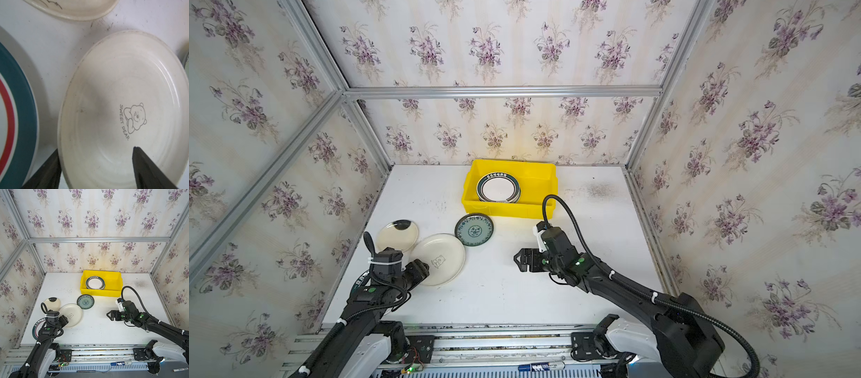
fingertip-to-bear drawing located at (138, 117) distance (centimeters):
7
